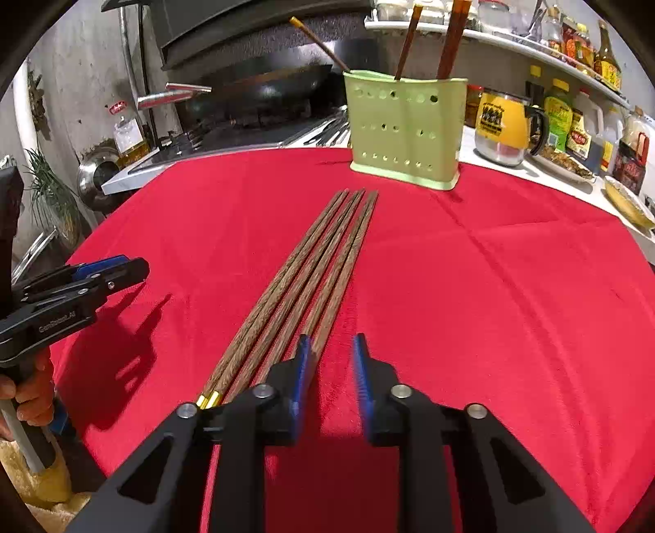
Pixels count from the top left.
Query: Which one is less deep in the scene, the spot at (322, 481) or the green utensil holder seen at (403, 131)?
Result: The spot at (322, 481).
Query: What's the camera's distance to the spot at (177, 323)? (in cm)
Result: 17.0 cm.
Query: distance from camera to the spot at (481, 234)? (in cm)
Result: 20.5 cm.
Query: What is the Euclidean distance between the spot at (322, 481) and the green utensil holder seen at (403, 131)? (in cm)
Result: 31.4 cm.
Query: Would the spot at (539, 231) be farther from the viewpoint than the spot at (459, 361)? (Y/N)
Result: Y.
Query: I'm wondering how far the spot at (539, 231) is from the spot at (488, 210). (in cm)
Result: 6.6 cm.
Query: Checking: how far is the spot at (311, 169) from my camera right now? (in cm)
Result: 32.9 cm.
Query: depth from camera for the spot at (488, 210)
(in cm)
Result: 23.2 cm.
